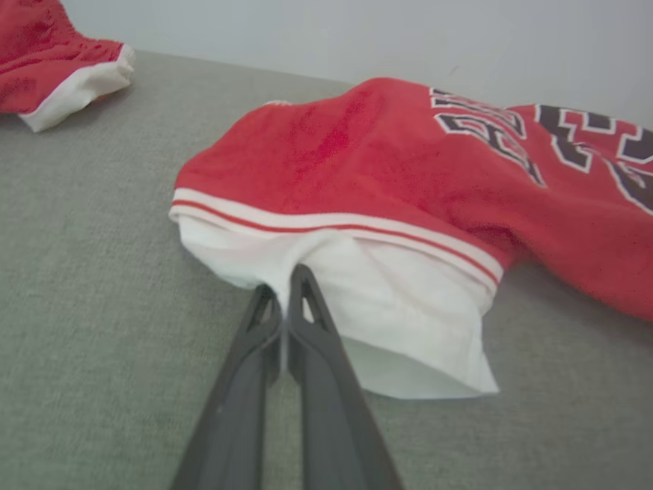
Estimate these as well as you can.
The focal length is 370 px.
Operator: Which is the more faraway one, the point at (x=614, y=38) or the point at (x=411, y=473)?
Robot: point at (x=614, y=38)
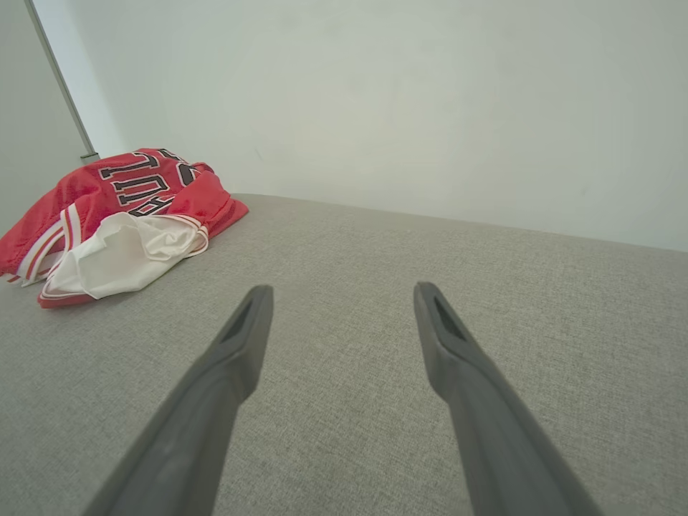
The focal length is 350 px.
Operator: Which is the more faraway one, the point at (x=572, y=157) or the point at (x=496, y=457)?
Robot: point at (x=572, y=157)
